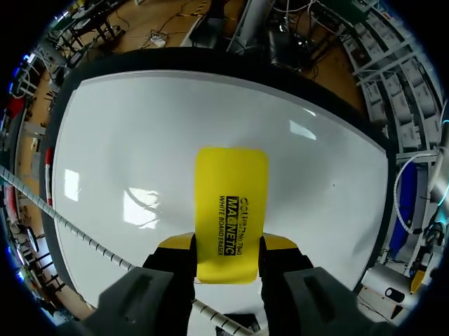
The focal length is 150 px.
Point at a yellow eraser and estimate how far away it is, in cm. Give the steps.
Position in the image: (231, 175)
Opposite edges: (195, 215), (264, 217)
Span in the image = sqrt((264 - 195)**2 + (217 - 215)**2) = 69 px
Physical span ~ 4.6 cm
Depth = focal length * physical span / span in the image = 150 * 4.6 / 69 = 10.0 cm
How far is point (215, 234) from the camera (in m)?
0.092
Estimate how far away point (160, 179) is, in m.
0.180
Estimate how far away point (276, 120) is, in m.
0.203
